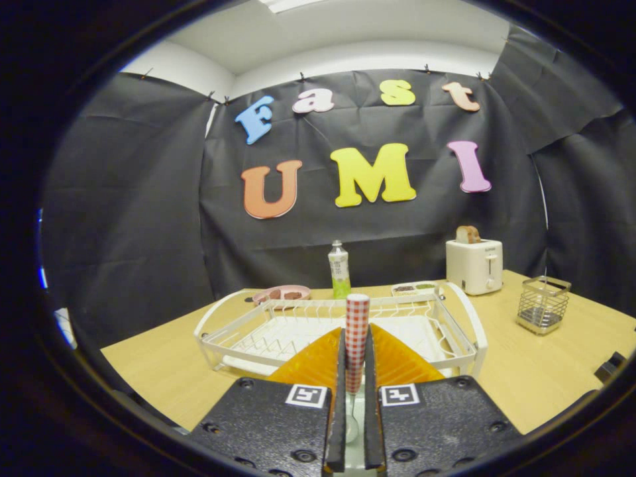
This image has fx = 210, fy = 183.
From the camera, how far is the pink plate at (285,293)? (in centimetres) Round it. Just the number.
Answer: 74
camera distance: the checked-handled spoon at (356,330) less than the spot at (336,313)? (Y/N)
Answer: Y
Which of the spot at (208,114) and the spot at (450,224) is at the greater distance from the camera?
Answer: spot at (208,114)
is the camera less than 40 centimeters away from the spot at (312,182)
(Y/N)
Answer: N
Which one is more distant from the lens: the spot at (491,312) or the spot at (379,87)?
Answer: spot at (379,87)
